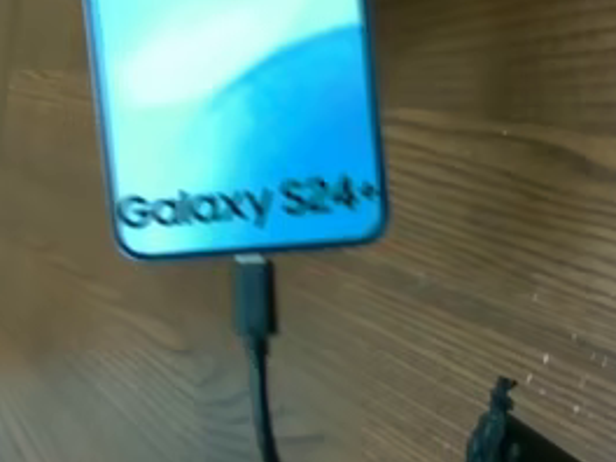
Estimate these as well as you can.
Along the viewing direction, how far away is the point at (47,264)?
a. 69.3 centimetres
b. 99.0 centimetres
a
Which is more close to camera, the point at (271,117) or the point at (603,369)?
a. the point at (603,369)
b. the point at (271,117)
b
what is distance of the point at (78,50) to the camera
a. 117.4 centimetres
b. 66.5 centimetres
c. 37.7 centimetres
b
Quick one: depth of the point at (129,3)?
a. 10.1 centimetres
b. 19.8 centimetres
b
